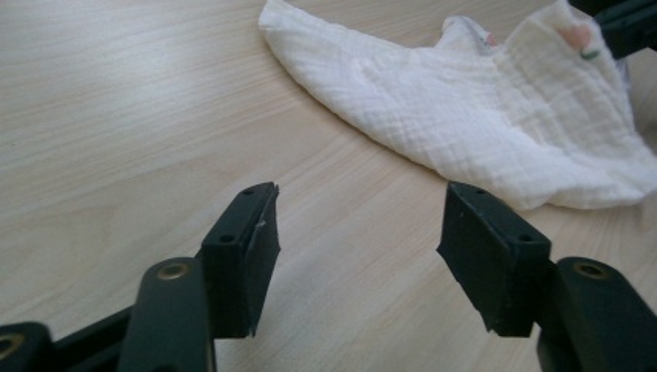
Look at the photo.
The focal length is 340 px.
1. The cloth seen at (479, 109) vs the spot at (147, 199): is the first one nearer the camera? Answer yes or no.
no
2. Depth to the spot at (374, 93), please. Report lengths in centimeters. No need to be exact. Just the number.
21
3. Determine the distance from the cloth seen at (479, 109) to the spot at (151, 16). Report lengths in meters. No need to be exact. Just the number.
0.23
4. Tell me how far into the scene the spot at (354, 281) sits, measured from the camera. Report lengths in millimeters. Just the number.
147
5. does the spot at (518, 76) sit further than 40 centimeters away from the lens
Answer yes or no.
no
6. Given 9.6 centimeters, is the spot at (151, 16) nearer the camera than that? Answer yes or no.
no
